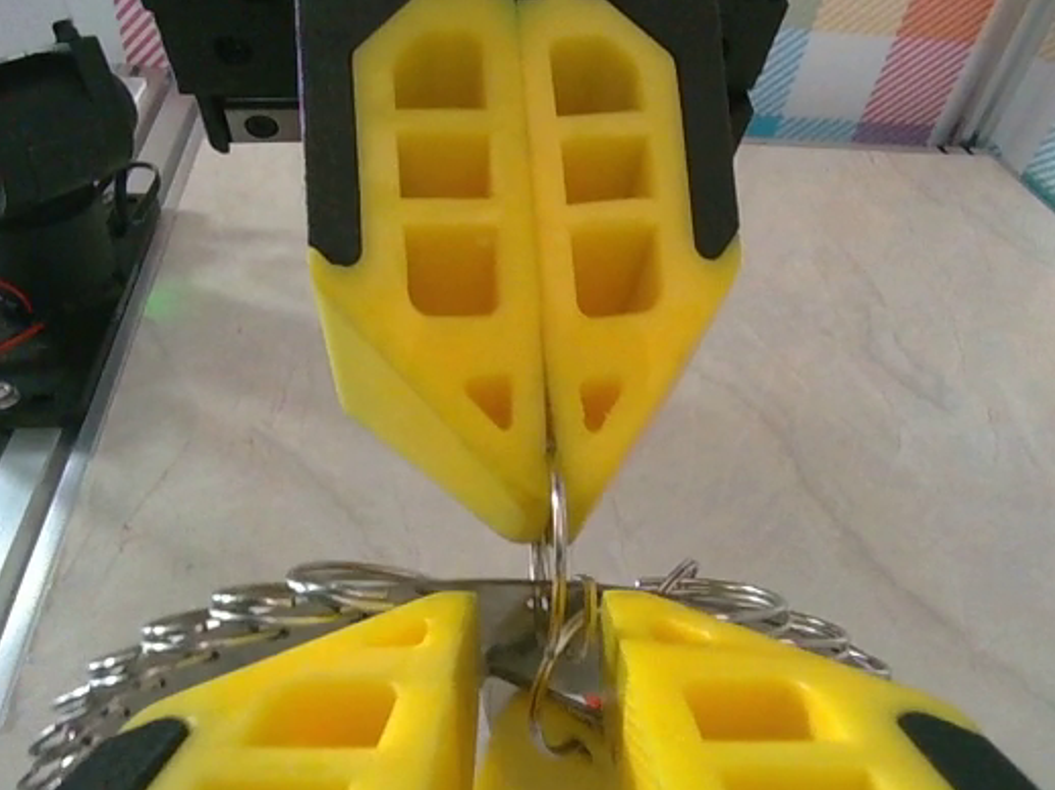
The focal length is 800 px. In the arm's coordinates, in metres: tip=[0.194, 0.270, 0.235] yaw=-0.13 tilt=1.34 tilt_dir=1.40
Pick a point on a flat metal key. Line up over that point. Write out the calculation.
Flat metal key: pixel (538, 654)
Where the gripper would land: (530, 670)
Gap right in the image ≈ 0.002 m
Gap up in the image ≈ 0.003 m
Image right, in the arm's axes = (cos(yaw), sin(yaw)) = (cos(-0.13), sin(-0.13)) = (0.992, -0.130)
Image up, in the arm's axes = (-sin(yaw), cos(yaw)) = (0.130, 0.992)
Move = gap right · image right + gap up · image up = 0.002 · (0.992, -0.130) + 0.003 · (0.130, 0.992) = (0.002, 0.003) m
Goal = tip + move = (0.194, 0.270) + (0.002, 0.003) = (0.196, 0.273) m
Length of the move = √(0.002² + 0.003²) = 0.004 m
Already lined up (within 0.02 m)? 0.004 < 0.02, so yes
